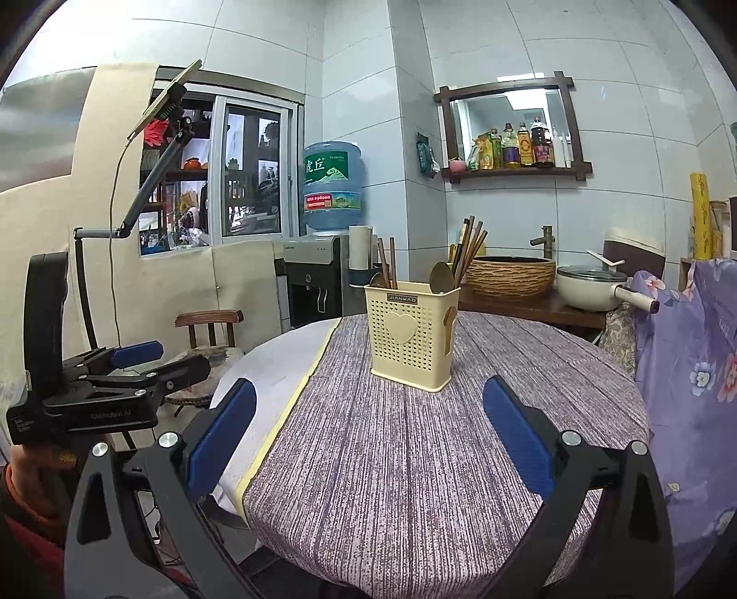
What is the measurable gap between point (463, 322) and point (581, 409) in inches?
17.70

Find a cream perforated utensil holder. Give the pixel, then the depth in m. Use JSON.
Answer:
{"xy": [409, 338], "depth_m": 0.421}

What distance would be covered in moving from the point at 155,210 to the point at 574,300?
1618 millimetres

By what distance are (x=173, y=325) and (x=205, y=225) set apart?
0.453 meters

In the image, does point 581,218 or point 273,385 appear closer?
point 273,385

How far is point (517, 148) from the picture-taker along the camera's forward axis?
1.043 meters

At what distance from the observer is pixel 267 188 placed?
1.236 meters

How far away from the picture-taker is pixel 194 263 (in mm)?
942

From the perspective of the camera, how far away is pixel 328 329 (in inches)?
28.78

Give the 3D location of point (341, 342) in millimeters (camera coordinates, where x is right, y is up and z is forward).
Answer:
(-60, -99, 636)

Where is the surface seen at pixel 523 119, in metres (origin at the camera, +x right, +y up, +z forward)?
(0.768, 0.887, 1.044)

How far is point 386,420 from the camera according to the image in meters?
0.349

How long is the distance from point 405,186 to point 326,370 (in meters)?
0.887

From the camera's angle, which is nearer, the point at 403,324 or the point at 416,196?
the point at 403,324

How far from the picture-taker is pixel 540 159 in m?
0.961

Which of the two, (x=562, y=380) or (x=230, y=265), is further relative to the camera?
(x=230, y=265)

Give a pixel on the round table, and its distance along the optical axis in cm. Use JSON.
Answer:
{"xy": [414, 460], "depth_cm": 26.9}

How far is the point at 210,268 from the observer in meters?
0.997

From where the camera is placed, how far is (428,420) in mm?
344
